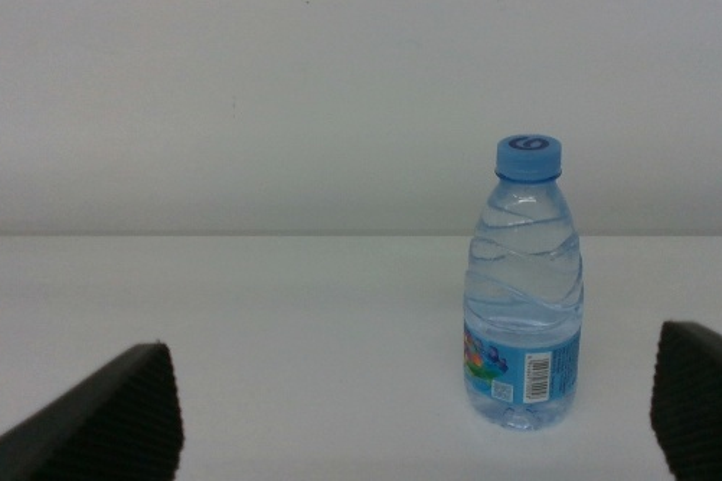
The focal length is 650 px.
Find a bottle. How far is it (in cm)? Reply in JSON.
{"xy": [523, 278], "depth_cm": 33.6}
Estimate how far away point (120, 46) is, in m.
0.62
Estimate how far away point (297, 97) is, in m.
0.62
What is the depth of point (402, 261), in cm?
57.3
